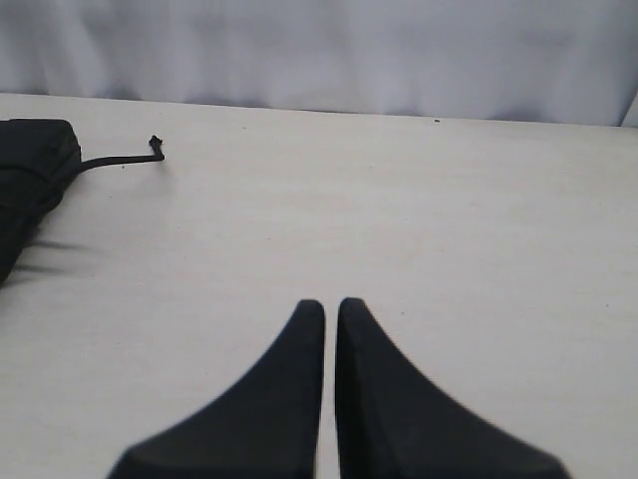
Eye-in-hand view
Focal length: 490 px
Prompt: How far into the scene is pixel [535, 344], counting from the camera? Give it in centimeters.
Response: The camera is 35.9 cm from pixel [535, 344].

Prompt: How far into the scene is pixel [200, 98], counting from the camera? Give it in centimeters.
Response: The camera is 71.6 cm from pixel [200, 98].

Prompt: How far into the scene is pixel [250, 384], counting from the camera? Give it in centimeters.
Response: The camera is 7.7 cm from pixel [250, 384].

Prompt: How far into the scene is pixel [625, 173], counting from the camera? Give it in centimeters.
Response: The camera is 59.5 cm from pixel [625, 173].

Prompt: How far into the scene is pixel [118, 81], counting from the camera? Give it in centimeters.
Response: The camera is 70.9 cm from pixel [118, 81].

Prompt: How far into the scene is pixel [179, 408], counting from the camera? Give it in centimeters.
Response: The camera is 30.3 cm from pixel [179, 408].

